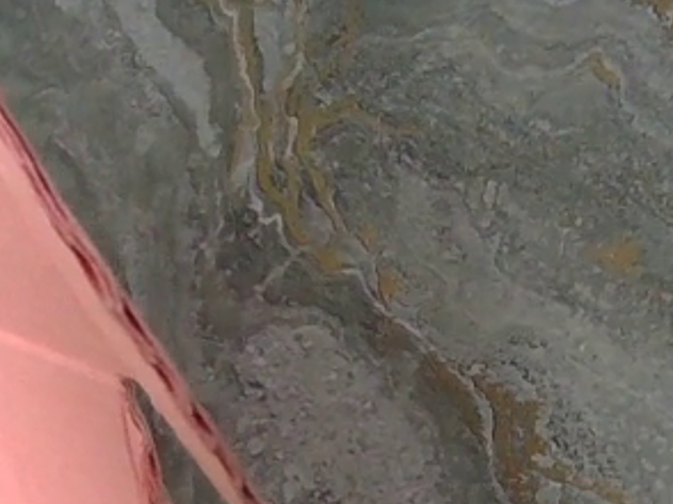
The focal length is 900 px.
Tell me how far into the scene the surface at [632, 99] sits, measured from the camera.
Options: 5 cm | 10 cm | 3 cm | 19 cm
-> 19 cm
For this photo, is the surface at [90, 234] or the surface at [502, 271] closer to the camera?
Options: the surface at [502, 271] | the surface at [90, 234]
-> the surface at [502, 271]
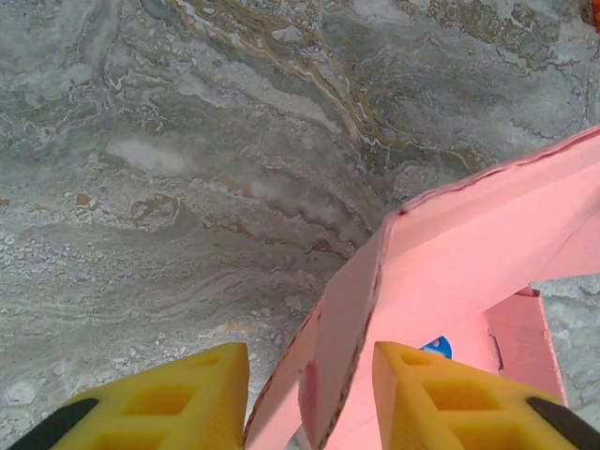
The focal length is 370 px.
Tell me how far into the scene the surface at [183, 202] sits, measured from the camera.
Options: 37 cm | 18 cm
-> 18 cm
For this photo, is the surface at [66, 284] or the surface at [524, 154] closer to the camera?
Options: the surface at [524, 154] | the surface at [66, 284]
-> the surface at [66, 284]
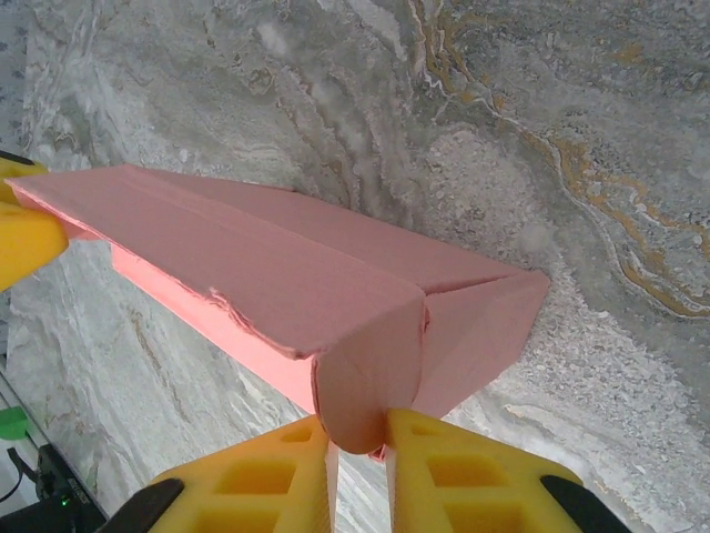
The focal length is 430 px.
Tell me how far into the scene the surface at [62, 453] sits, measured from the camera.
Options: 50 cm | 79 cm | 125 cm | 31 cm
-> 50 cm
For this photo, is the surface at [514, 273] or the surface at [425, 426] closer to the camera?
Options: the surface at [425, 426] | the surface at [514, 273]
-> the surface at [425, 426]
